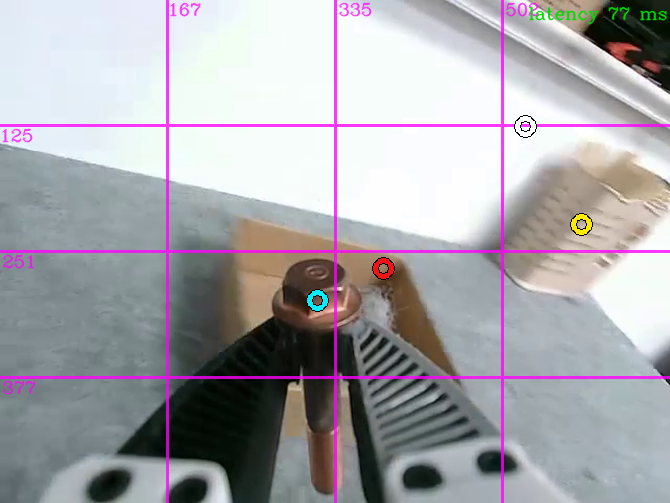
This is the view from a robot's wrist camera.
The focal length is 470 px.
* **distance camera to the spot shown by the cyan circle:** 4.0 in
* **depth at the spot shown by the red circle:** 16.8 in
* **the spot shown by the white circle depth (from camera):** 20.5 in
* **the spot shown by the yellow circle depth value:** 21.4 in
